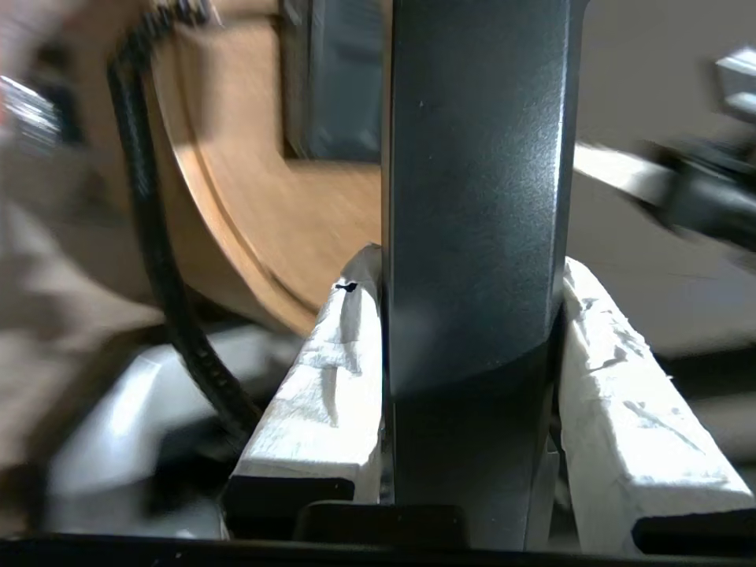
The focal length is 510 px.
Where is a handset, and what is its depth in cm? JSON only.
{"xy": [474, 196], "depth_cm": 11.1}
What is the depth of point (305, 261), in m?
0.342
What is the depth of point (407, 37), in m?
0.104
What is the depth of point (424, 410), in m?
0.123
